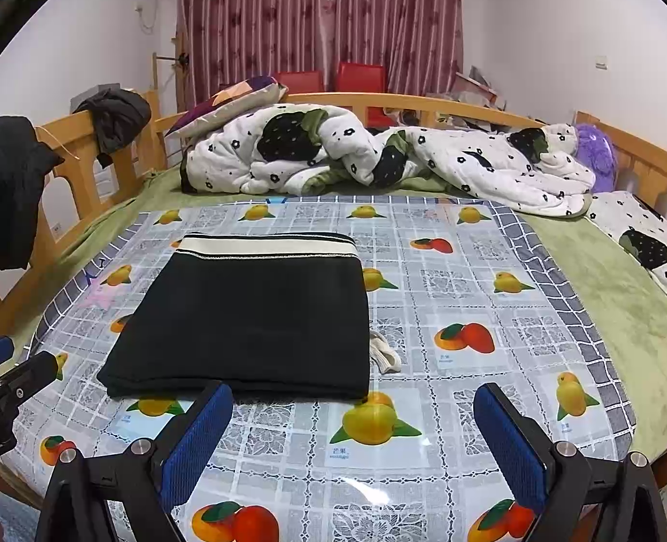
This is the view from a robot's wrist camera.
Judging by depth only, is point <446, 398> nearer to the viewer than the fruit-print tablecloth at <445, 310>?
yes
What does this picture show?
A folded black garment with a cream striped band lies on a fruit-print cover spread over a wooden-framed bed, with a rumpled black-and-white quilt behind it and gripper jaws with blue pads in the foreground.
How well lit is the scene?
Bright and evenly lit
